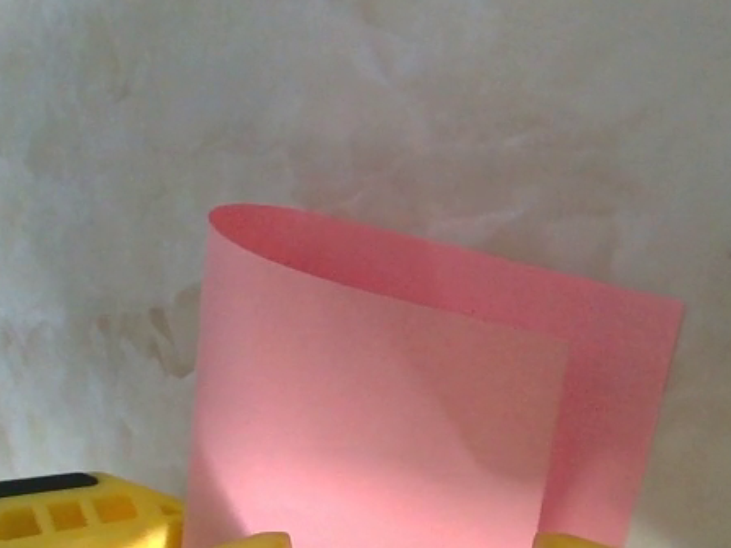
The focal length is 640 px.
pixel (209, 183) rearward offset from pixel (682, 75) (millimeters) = 84
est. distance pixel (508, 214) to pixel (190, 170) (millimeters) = 101
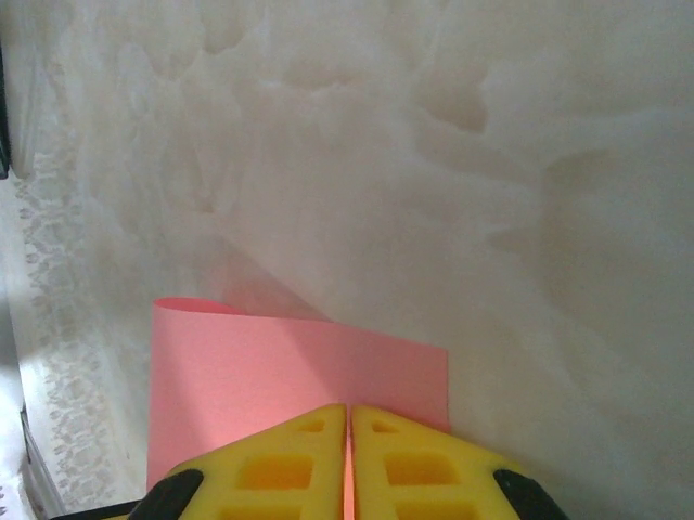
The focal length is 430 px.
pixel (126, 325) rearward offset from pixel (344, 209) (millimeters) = 113
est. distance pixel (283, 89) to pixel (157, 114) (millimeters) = 69
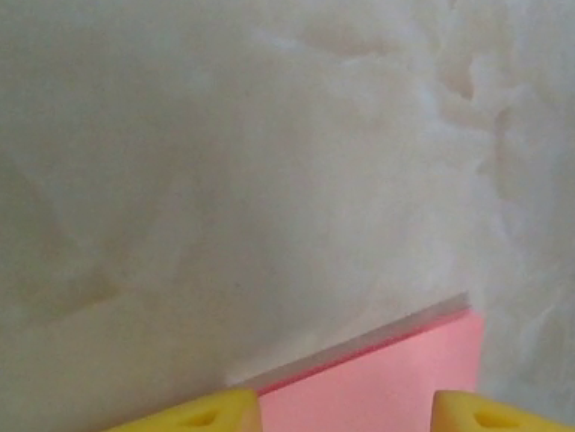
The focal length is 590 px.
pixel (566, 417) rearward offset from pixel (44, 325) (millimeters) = 117
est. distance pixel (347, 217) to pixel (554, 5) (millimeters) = 88
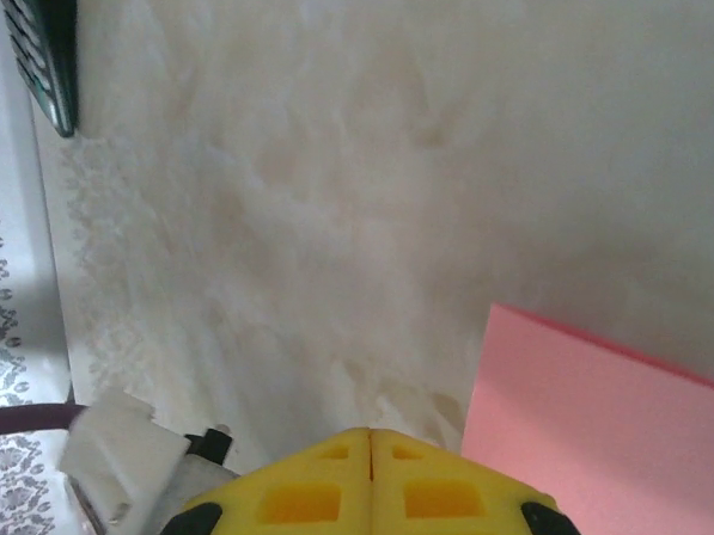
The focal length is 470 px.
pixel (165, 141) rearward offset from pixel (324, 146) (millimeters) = 88
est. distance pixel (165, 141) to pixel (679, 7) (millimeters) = 216
